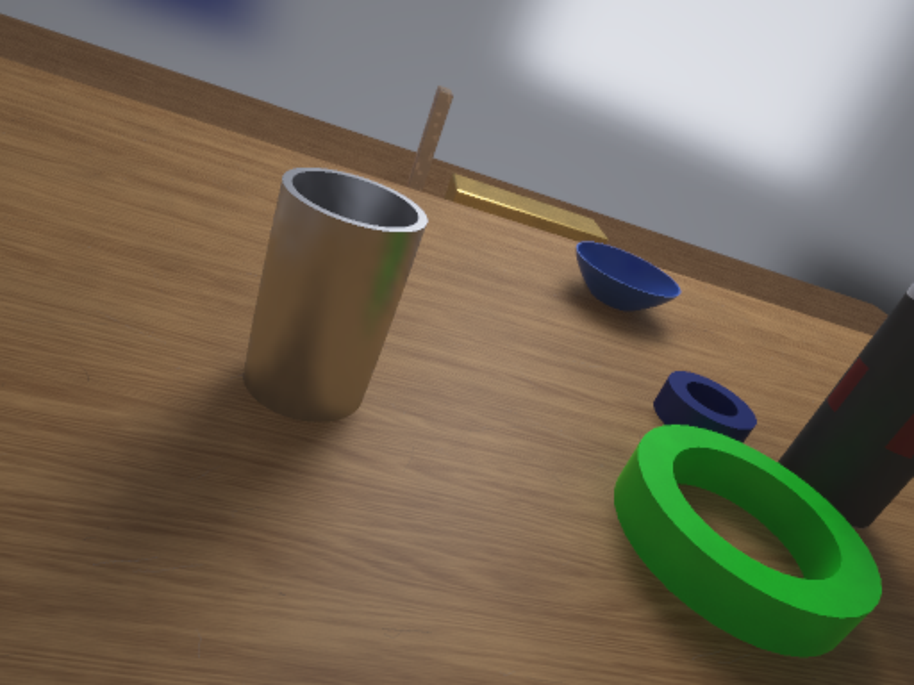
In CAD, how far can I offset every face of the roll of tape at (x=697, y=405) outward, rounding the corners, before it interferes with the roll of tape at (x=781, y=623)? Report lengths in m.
0.022 metres

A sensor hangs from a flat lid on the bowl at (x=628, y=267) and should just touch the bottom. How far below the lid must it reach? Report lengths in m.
0.023 metres

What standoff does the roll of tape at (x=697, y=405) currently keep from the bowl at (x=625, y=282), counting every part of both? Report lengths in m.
0.092 metres

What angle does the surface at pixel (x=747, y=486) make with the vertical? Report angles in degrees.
0°

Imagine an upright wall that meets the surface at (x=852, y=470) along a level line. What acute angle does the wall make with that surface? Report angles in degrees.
0°

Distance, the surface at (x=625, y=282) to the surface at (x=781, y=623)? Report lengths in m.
0.343 metres

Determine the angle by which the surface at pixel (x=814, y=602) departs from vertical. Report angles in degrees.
89°

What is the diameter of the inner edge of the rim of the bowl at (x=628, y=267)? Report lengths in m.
0.086 metres

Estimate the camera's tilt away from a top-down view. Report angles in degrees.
63°

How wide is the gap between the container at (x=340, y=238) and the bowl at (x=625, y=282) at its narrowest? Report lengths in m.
0.238 metres

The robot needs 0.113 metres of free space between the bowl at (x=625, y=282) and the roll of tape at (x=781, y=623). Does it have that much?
Yes

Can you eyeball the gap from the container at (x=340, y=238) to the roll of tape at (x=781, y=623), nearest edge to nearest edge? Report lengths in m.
0.120 metres

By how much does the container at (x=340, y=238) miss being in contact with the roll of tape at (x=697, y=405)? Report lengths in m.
0.179 metres

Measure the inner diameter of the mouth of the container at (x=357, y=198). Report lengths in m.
0.049 metres

